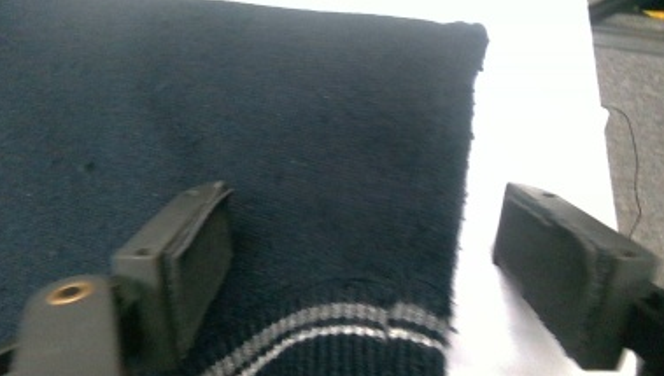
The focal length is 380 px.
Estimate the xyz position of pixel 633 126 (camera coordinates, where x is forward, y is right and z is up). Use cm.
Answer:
(93.3, 74.2, 15.1)

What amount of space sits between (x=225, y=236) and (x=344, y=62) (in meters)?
0.066

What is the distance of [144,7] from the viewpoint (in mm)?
145

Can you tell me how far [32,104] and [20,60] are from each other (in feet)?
0.087

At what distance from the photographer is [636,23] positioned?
1076mm

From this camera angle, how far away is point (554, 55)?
139 mm

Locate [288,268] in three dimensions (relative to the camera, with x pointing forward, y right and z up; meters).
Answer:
(0.092, -0.011, -0.019)

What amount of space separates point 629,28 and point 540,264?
1351 millimetres

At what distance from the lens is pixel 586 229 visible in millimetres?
71

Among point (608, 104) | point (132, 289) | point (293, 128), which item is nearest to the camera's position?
point (132, 289)

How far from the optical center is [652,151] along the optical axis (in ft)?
2.957

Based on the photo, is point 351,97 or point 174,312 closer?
point 174,312

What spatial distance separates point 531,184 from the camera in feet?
0.333

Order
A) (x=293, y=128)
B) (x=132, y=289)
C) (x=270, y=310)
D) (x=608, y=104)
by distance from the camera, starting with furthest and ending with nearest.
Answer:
(x=608, y=104)
(x=293, y=128)
(x=270, y=310)
(x=132, y=289)

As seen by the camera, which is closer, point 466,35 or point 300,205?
point 300,205

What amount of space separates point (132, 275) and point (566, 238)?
0.080m

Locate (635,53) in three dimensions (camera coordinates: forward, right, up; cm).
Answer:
(103.2, 82.2, 36.6)

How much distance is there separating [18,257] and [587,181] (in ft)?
0.494

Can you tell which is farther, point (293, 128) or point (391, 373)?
point (293, 128)

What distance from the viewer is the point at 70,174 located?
0.358ft

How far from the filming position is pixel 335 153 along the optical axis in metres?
0.104

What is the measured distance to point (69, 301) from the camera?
0.198 feet
